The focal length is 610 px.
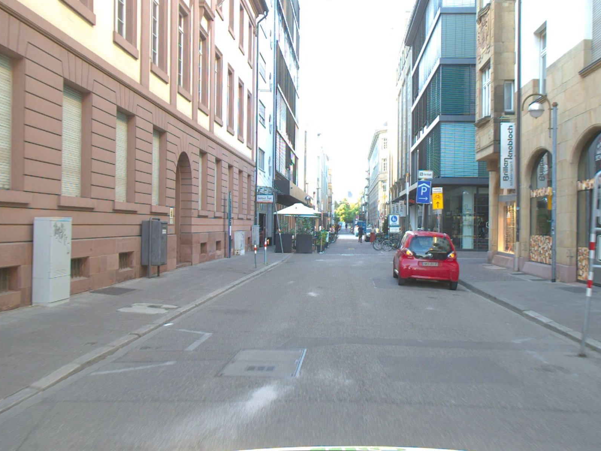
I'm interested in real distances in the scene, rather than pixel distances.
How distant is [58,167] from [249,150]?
22.8 meters

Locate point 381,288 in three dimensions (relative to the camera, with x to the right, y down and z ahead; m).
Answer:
(2.10, 1.55, 15.59)

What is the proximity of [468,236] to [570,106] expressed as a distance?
21356 millimetres

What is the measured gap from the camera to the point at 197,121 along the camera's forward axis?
22017mm

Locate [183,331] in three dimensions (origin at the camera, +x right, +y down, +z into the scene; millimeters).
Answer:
(-1797, 1549, 9418)

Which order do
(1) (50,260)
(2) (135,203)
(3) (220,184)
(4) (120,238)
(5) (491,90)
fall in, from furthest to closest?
(3) (220,184) → (5) (491,90) → (2) (135,203) → (4) (120,238) → (1) (50,260)

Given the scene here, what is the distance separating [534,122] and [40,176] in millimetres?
14327

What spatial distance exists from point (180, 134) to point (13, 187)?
9.85 meters

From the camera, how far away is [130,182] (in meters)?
15.8

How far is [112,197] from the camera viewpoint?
14.3 metres

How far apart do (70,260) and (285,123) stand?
41.5 metres

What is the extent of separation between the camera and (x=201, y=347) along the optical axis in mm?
8158

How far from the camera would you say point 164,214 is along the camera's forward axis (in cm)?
1817

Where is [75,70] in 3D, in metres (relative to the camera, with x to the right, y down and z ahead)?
(-4.48, -2.95, 12.29)

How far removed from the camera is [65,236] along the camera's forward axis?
11.1m

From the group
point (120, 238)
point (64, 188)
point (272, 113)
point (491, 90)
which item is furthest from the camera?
point (272, 113)

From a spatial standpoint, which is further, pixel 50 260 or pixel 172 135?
pixel 172 135

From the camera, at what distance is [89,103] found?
13.1 m

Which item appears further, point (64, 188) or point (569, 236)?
point (569, 236)

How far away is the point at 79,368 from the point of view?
680cm

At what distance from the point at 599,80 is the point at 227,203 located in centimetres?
1744

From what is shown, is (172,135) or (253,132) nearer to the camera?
(172,135)

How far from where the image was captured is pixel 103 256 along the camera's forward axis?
13.7 meters
